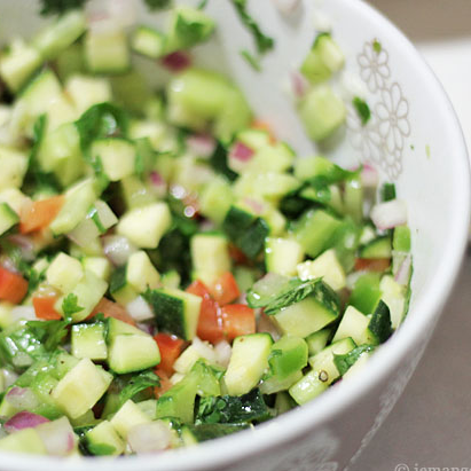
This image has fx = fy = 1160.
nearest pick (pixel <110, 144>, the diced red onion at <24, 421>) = diced red onion at <24, 421>
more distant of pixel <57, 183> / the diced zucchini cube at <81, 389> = pixel <57, 183>
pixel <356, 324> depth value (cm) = 28.1
